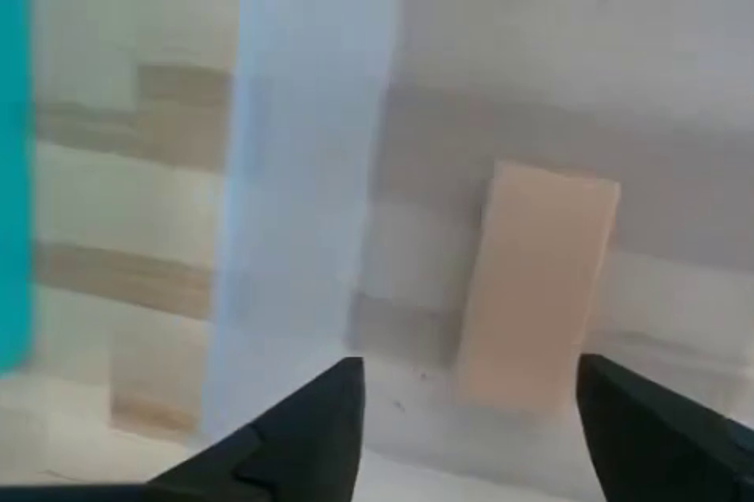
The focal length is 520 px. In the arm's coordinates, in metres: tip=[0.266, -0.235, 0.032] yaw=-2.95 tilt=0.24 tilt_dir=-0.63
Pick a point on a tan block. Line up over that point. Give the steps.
Tan block: pixel (534, 287)
Where the gripper would land: (486, 339)
Offset right in the picture ≈ 0.012 m
Offset up in the picture ≈ 0.014 m
Picture right, in the arm's axes = (cos(yaw), sin(yaw)) = (cos(-2.95), sin(-2.95)) = (-0.982, -0.190)
Picture up, in the arm's axes = (-sin(yaw), cos(yaw)) = (0.190, -0.982)
Move = offset right × picture right + offset up × picture up = 0.012 × (-0.982, -0.190) + 0.014 × (0.190, -0.982) = (-0.009, -0.016) m
Target = tip + move = (0.266, -0.235) + (-0.009, -0.016) = (0.257, -0.251) m
Length of the move = √((-0.009)² + (-0.016)²) = 0.018 m
Lined up already (within 0.02 m)? 0.018 < 0.02, so yes
